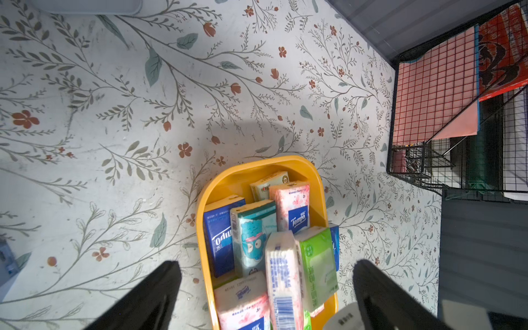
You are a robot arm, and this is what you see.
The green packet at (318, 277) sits 14 centimeters from the gripper's fingertips.
